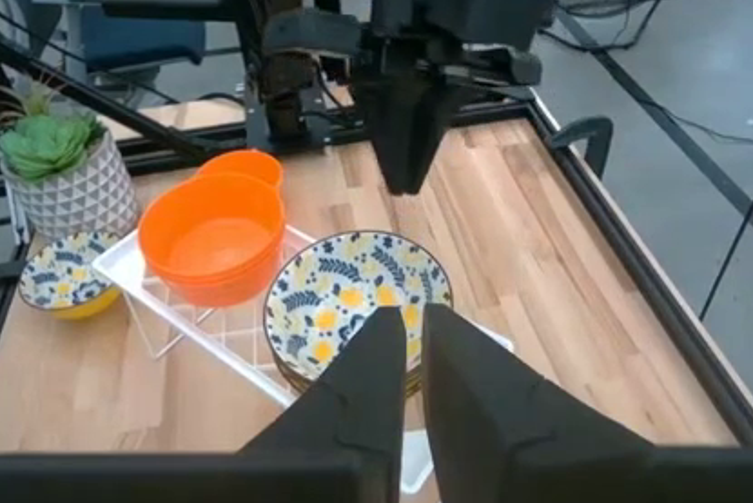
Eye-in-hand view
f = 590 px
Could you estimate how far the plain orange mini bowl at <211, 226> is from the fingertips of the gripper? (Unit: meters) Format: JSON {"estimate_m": 0.443}
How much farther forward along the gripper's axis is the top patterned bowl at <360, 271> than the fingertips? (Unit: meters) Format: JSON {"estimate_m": 0.298}
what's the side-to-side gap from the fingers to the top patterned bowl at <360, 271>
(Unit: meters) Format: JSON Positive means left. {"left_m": 0.009}
